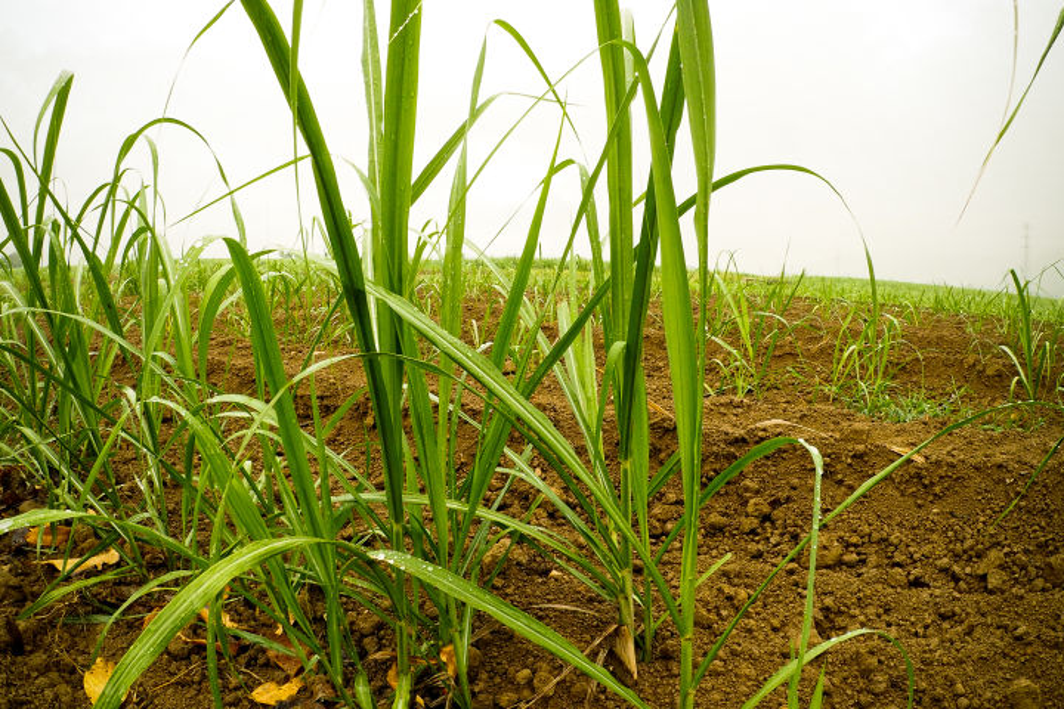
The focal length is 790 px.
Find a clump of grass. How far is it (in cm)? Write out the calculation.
Position in the image: (1032, 349)
Opposite edges: (1014, 271), (1039, 396)
Apparent size = √((1039 − 1014)² + (396 − 271)²) = 127 px
True size ≈ 46.0 cm
Depth = focal length × true size / apparent size = 790 × 46.0 / 127 = 286.1 cm
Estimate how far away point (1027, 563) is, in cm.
177.6
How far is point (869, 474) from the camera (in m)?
2.02
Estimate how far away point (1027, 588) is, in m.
1.73
